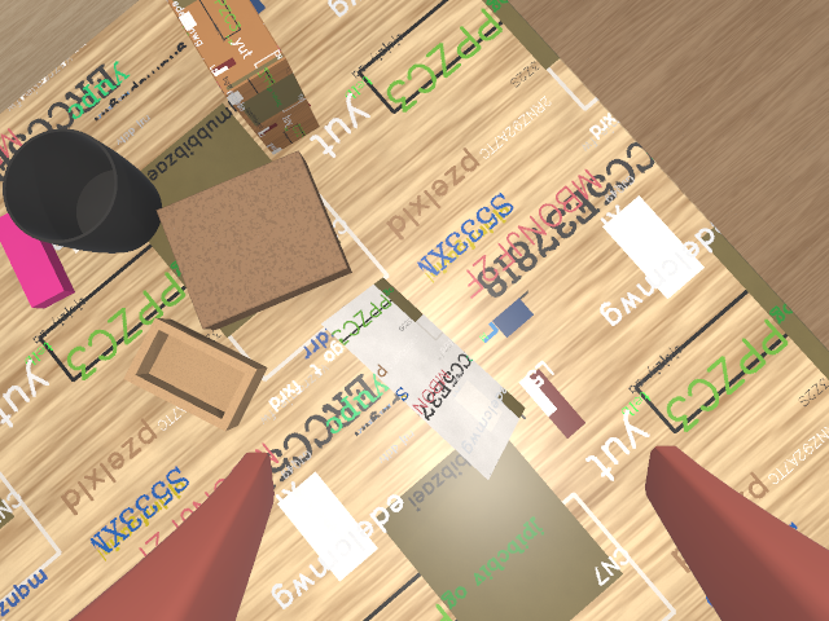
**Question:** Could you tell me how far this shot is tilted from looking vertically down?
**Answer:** Approx. 4 degrees.

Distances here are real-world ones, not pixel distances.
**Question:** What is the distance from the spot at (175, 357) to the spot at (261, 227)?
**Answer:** Approx. 112 millimeters.

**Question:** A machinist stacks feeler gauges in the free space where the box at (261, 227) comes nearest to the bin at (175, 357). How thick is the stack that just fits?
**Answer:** Approx. 8 millimeters.

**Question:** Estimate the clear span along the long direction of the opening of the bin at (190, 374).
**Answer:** Approx. 67 millimeters.

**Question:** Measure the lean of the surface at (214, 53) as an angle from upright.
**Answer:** Approx. 90 degrees.

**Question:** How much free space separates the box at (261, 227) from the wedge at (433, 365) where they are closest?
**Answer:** Approx. 18 millimeters.

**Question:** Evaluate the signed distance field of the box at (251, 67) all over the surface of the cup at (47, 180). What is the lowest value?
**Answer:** Approx. 82 millimeters.

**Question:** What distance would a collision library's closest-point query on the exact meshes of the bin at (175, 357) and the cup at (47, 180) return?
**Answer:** Approx. 55 millimeters.

